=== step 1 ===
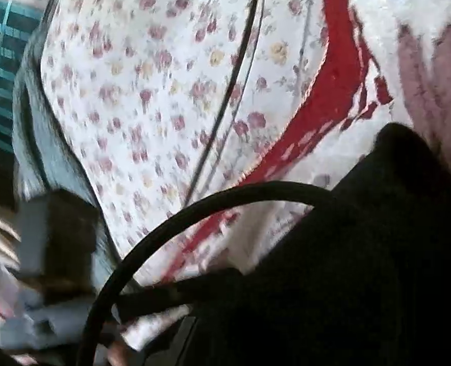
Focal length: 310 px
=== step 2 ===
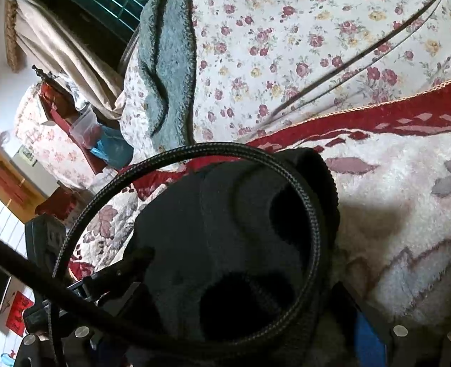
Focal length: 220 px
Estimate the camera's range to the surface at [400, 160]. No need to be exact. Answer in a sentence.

Along the camera's viewing axis, the surface at [400, 160] is 0.14 metres out.

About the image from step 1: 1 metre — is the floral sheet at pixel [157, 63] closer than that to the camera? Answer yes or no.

Yes.

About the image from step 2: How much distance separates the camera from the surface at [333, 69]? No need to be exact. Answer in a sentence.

The surface at [333, 69] has a depth from the camera of 0.28 metres.

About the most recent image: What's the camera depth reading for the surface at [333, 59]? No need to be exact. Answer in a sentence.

Looking through the camera, the surface at [333, 59] is about 0.28 metres away.

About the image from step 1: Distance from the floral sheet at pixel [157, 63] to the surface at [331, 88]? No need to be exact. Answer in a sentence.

The real-world distance between the surface at [331, 88] and the floral sheet at pixel [157, 63] is approximately 0.31 metres.

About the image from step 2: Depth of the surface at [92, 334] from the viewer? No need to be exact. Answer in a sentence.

The surface at [92, 334] appears at a camera distance of 0.06 metres.

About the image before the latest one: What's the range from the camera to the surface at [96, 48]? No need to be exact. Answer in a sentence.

The surface at [96, 48] appears at a camera distance of 0.52 metres.

